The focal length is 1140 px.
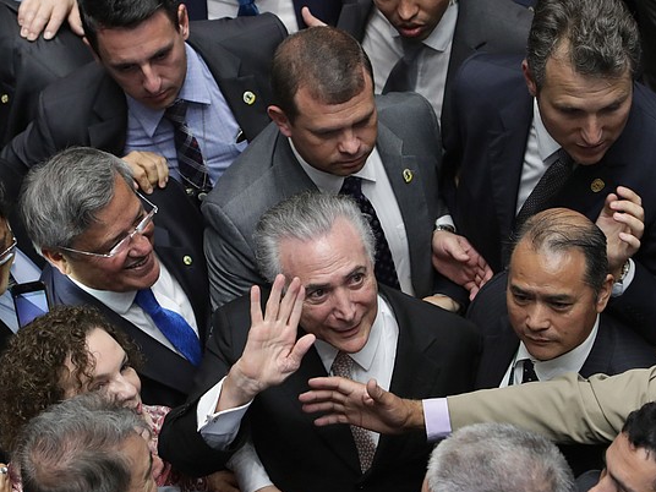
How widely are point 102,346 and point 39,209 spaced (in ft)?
1.99

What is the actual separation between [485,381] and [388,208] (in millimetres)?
740

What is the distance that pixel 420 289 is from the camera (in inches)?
161

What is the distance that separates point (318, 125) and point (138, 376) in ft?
3.24

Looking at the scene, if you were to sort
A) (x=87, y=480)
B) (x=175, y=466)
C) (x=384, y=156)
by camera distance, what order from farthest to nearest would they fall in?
1. (x=384, y=156)
2. (x=175, y=466)
3. (x=87, y=480)

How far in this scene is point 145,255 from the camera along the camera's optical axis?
12.2 feet

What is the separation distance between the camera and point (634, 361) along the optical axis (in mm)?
3417

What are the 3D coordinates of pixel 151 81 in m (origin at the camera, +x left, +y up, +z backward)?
(0.63, 0.59, -4.12)

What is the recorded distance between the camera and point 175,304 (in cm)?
396

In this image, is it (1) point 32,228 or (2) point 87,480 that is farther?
(1) point 32,228

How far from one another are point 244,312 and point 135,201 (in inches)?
23.1

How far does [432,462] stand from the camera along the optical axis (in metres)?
2.89

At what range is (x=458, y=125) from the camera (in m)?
4.10

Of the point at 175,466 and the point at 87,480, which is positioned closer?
the point at 87,480

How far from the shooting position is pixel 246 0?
484 cm

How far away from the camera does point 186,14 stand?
4474mm

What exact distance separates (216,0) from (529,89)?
165 cm

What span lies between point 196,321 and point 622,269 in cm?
148

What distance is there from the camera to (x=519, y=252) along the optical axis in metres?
3.28

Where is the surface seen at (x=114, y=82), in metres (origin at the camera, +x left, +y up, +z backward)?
(0.80, 0.61, -4.32)

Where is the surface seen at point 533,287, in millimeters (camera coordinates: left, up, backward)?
(-582, -116, -3220)

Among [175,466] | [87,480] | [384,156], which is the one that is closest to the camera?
[87,480]

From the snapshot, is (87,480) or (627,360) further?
(627,360)
